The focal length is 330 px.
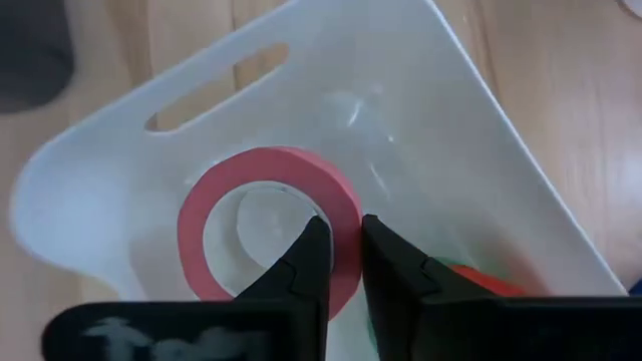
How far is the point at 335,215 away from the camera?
0.101 metres

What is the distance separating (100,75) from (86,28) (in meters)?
0.028

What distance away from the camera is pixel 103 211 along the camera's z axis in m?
0.164

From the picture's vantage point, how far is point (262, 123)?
169mm

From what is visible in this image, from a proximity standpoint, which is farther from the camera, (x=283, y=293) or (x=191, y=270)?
(x=191, y=270)

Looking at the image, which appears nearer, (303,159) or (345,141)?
(303,159)

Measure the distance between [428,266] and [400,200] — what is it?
10.1 centimetres

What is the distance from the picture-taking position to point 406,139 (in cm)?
17.1

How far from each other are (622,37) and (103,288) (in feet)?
1.038

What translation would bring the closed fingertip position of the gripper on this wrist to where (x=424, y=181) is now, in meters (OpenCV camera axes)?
(0.044, -0.018, 0.060)

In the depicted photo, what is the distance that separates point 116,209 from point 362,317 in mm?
136

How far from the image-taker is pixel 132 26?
178 millimetres

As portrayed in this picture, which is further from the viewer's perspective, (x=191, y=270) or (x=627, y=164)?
(x=627, y=164)

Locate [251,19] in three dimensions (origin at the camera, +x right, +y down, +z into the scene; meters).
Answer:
(-0.037, -0.088, 0.179)

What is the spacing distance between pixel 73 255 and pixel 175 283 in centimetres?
5.2

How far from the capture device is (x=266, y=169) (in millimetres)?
106

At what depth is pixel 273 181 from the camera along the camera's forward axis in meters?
0.106

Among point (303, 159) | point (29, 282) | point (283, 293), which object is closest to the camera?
point (283, 293)

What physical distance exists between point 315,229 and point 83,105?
0.520 feet

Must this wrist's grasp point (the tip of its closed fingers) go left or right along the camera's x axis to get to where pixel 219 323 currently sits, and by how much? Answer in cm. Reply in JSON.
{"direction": "left", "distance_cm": 2.1}

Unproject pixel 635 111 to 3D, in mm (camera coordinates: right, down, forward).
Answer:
(178, -38, 182)

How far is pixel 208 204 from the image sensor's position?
0.361 ft

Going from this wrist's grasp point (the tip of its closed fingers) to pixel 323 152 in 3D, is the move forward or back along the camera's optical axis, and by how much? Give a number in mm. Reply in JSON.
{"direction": "forward", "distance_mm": 63}

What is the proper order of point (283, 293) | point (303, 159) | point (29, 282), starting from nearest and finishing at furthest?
1. point (283, 293)
2. point (303, 159)
3. point (29, 282)

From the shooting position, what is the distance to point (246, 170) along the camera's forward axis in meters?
0.107

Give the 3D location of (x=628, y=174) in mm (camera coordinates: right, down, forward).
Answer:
(171, -3, 178)

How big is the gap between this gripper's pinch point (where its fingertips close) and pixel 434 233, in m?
0.078
